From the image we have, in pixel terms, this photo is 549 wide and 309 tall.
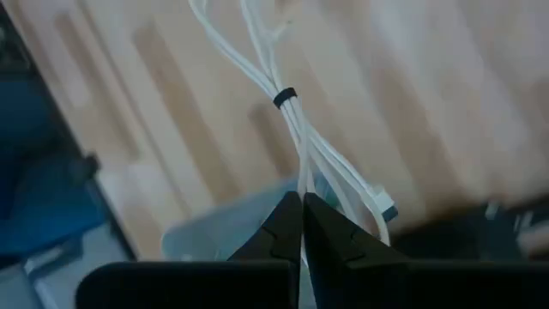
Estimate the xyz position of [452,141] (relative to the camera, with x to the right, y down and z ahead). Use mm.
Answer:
(183, -16, 292)

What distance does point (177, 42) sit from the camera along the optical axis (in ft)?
1.095

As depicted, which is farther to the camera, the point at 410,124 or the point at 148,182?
the point at 148,182

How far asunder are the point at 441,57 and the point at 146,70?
1.093ft

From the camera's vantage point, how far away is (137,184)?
375 millimetres

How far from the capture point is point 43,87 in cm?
37.7

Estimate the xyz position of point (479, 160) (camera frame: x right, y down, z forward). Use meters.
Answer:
(0.210, 0.005, 0.290)

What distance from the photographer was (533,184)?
0.283 metres

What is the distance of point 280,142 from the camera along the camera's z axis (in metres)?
0.328

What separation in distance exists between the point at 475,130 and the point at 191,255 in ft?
1.089

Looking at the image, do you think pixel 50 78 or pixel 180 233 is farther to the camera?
pixel 50 78

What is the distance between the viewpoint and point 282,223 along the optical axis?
79 millimetres

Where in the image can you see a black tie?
(286,97)

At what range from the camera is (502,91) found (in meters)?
0.277

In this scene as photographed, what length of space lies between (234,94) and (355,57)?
0.460 ft

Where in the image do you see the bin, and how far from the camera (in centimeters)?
[214, 227], 35.0 centimeters

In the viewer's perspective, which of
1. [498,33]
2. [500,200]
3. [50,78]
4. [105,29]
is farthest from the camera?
[50,78]

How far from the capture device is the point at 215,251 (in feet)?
1.155
